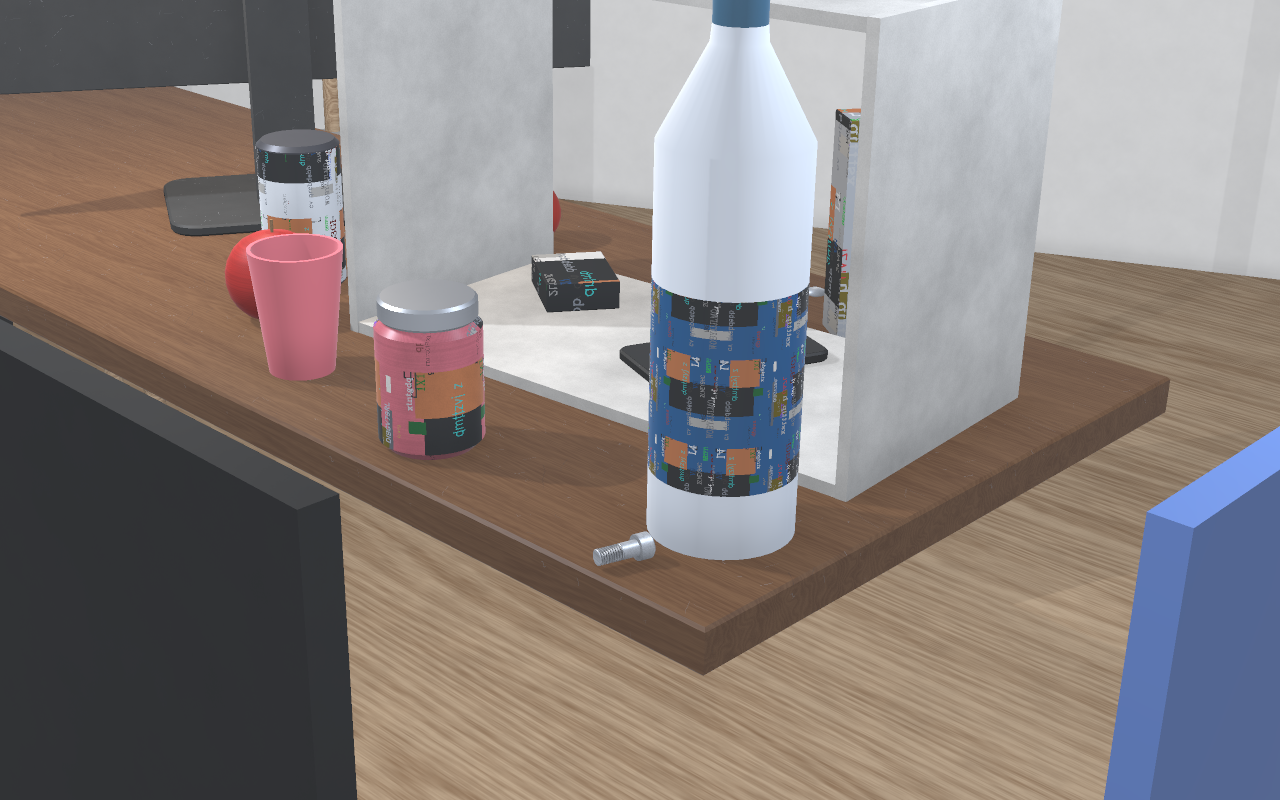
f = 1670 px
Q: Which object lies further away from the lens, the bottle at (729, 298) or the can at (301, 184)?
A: can
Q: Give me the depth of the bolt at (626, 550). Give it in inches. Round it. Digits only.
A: 37
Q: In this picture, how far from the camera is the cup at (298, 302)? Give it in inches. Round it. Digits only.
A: 46
